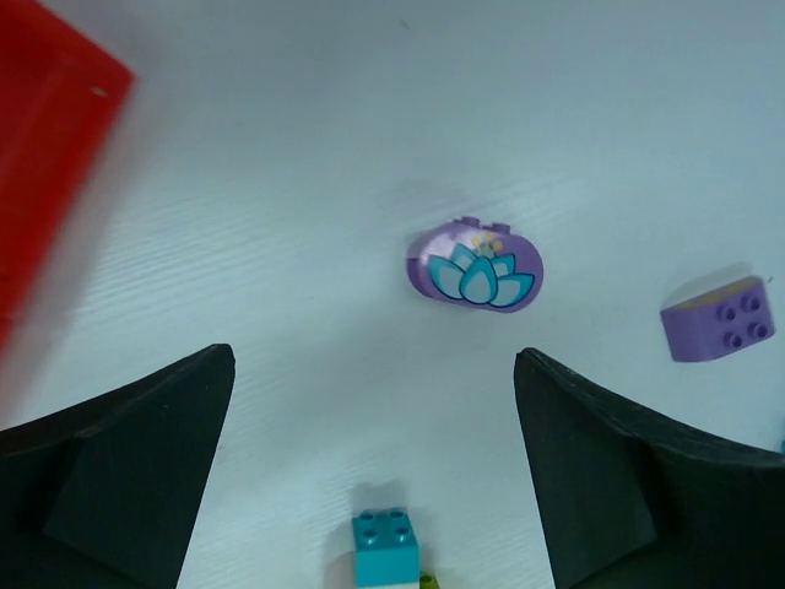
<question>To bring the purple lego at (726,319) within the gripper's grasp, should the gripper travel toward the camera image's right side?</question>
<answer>yes</answer>
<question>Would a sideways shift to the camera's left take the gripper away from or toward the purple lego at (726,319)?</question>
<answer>away from</answer>
